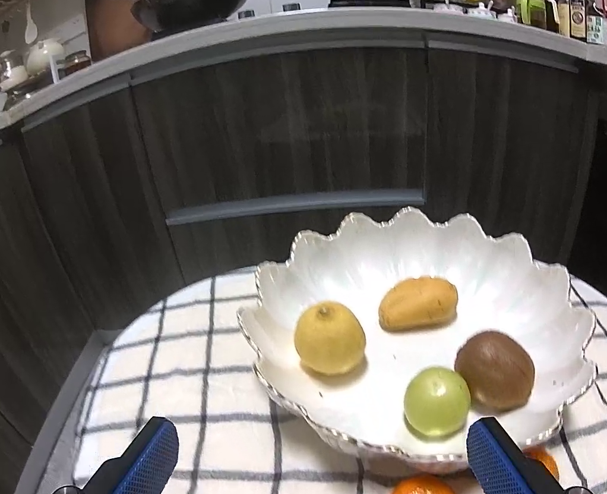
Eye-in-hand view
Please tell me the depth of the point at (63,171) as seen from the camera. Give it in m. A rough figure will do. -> ~0.76 meters.
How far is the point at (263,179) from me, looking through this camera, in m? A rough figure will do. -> ~0.78 meters.
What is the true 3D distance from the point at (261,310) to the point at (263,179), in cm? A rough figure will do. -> ~52 centimeters.
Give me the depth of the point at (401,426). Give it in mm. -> ~233 millimeters.
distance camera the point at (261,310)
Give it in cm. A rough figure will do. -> ~29 centimeters.
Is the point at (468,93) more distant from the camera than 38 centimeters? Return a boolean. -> True
